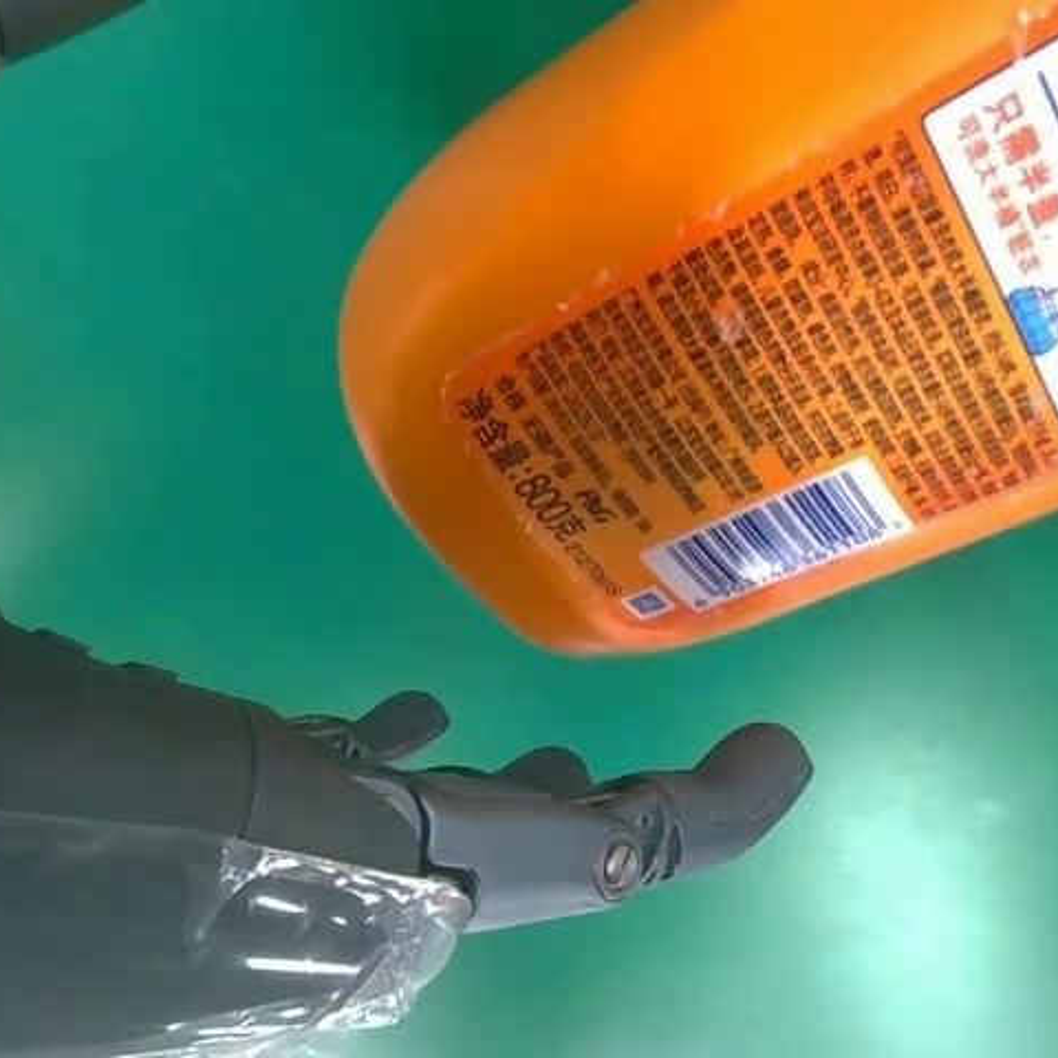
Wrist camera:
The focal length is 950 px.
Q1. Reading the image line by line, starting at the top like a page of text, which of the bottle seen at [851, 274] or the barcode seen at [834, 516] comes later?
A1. the barcode

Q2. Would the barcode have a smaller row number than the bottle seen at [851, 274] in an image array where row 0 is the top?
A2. no

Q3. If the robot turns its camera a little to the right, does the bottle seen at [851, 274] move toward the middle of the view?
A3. yes

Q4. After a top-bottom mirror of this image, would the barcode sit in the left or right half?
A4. right

